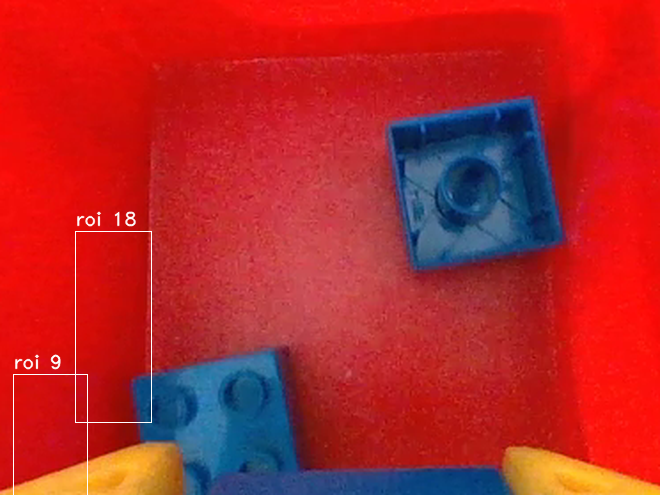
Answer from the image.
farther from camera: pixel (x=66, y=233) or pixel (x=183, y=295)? Pixel (x=183, y=295).
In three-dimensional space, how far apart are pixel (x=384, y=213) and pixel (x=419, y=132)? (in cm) About 3 centimeters.
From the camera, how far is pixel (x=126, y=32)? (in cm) About 15 centimeters.
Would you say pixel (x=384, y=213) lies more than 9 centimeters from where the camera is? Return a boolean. True
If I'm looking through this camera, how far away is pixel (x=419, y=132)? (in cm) About 15 centimeters.
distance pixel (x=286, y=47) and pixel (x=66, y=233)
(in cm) About 7 centimeters.
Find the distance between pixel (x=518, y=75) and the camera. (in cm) About 17 centimeters.
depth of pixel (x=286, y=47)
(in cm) About 17 centimeters.
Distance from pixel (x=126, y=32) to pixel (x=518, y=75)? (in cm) About 9 centimeters.
